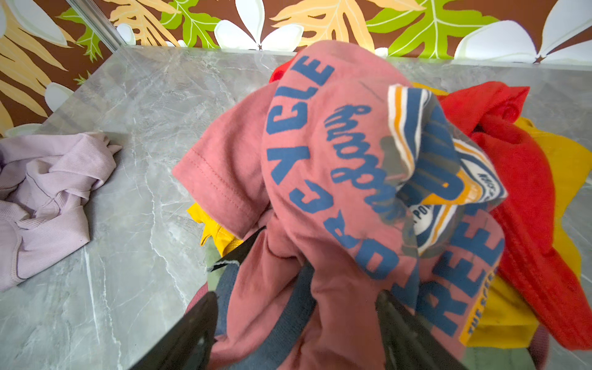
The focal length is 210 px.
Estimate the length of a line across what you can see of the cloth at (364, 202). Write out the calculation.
Real size ≈ 17.6 cm
Endpoints: (218, 223), (500, 184)
Size in the image = √((500 - 218)² + (223 - 184)²) = 285 px
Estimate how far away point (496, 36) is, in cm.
32.2
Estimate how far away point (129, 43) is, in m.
0.619
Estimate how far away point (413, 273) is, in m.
0.101
